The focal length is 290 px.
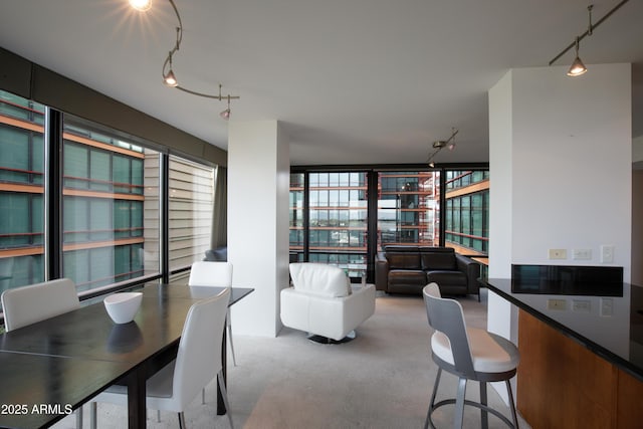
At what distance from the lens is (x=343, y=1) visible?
1.59 meters

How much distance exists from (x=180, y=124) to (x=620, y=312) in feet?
14.1

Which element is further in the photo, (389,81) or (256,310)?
(256,310)

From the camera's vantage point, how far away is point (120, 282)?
3346mm

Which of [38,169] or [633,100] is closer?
[38,169]

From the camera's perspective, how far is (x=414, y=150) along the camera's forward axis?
5.05 metres

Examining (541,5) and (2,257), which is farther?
(2,257)

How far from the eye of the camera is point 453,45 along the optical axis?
198 cm

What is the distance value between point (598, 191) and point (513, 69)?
3.65ft

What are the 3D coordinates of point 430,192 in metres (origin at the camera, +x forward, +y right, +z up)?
(6.23, 2.31, 0.47)

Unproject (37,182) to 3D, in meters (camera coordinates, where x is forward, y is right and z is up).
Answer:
(2.44, -2.35, 0.27)

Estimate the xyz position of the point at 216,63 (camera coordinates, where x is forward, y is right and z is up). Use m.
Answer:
(2.23, -0.80, 1.14)

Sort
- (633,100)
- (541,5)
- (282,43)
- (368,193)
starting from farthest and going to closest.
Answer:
(368,193) → (633,100) → (282,43) → (541,5)

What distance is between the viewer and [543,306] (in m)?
1.52

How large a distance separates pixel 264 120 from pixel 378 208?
11.8ft

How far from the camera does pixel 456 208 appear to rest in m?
6.07

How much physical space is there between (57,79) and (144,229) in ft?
6.25

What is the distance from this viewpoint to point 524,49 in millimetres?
2025

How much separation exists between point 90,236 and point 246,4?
2.74 metres

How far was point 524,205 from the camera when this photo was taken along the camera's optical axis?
226 cm

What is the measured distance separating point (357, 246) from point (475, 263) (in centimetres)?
237

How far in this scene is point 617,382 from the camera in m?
1.26

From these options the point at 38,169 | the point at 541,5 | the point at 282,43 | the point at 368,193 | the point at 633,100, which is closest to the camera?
the point at 541,5
